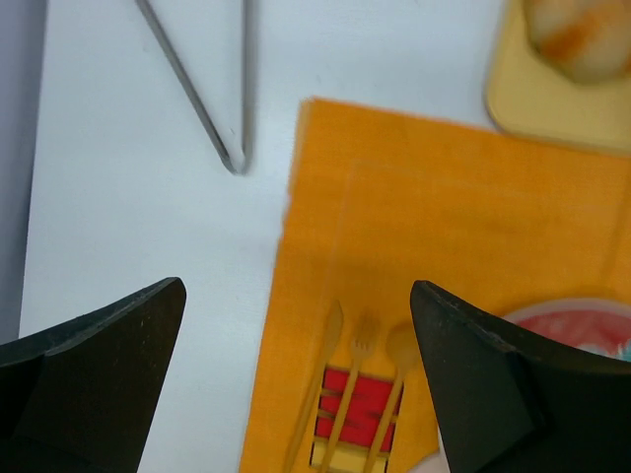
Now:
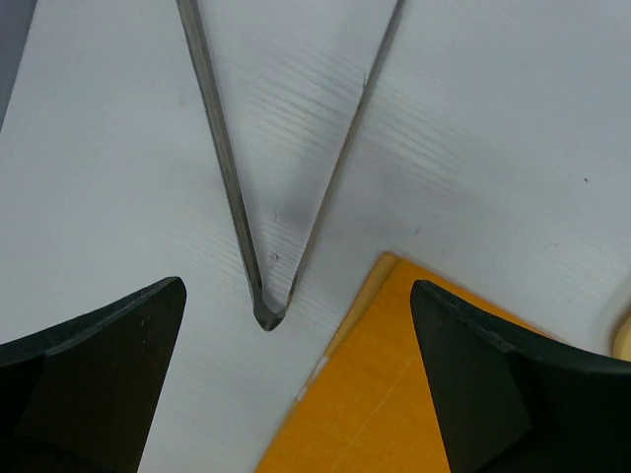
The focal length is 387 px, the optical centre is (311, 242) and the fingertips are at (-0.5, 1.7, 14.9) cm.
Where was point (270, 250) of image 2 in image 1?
[228, 129]
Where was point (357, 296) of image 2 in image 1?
[296, 140]
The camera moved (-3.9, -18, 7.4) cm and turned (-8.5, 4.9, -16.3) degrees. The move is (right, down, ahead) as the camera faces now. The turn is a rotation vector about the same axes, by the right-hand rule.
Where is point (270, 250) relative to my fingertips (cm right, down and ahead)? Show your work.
Same point in image 1: (228, 129)
Lens distortion: small
Corrected for the turn = (228, 129) rotated by (8.5, -4.9, 16.3) degrees = (234, 35)
Disparity in y = 35 − 250 = -215 px
Pixels from centre = 35 − 242 = -207 px
Depth = (focal length × move down − pixels from centre × move ahead) / disparity = (387 × (-18) − (-207) × 7.4) / (-215) = (-6966 − (-1531.8)) / (-215) = -5434.2 / (-215) = 25.3 cm
Right of the camera = (x − centre x) × depth / focal length = (270 − 311) × 25.3 / 387 = -2.7 cm
Down from the camera = (y − centre y) × depth / focal length = (250 − 242) × 25.3 / 387 = 0.5 cm
From the fingertips = (right, down, depth) − fingertips = (-2.7, 0.5, 25.3) − (-0.5, 1.7, 14.9) = (-2.2, -1.2, 10.4) cm
Between the fingers? no
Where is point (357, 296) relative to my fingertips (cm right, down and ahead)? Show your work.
Same point in image 1: (296, 140)
Lens distortion: small
Corrected for the turn = (296, 140) rotated by (8.5, -4.9, 16.3) degrees = (301, 71)
Disparity in y = 71 − 296 = -225 px
Pixels from centre = 71 − 242 = -171 px
Depth = (focal length × move down − pixels from centre × move ahead) / disparity = (387 × (-18) − (-171) × 7.4) / (-225) = (-6966 − (-1265.4)) / (-225) = -5700.6 / (-225) = 25.3 cm
Right of the camera = (x − centre x) × depth / focal length = (357 − 311) × 25.3 / 387 = 3.0 cm
Down from the camera = (y − centre y) × depth / focal length = (296 − 242) × 25.3 / 387 = 3.5 cm
From the fingertips = (right, down, depth) − fingertips = (3.0, 3.5, 25.3) − (-0.5, 1.7, 14.9) = (3.5, 1.8, 10.4) cm
Between the fingers? no
